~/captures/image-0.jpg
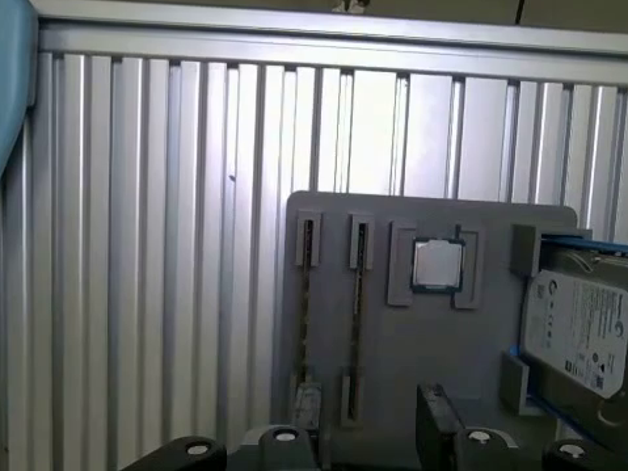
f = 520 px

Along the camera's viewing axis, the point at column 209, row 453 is 10.1 centimetres out.
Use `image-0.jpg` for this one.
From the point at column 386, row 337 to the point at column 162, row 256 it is 16.8 centimetres.
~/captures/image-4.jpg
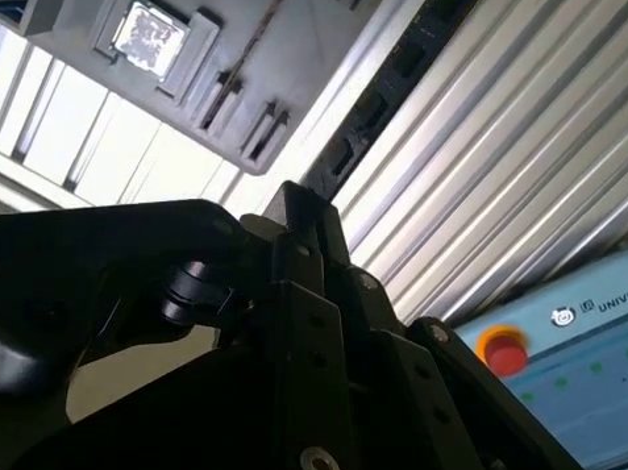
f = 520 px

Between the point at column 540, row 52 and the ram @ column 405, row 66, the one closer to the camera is the ram @ column 405, row 66.
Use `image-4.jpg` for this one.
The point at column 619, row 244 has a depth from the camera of 39.6 centimetres.
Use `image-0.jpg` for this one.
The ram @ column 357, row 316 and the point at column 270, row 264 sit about 7.2 centimetres from each other.
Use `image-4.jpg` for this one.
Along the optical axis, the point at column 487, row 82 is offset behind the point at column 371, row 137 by 19.5 centimetres.
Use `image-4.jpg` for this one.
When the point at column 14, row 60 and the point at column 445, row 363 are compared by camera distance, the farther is the point at column 14, row 60.
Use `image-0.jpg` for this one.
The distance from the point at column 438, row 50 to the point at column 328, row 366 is 23.5 centimetres.
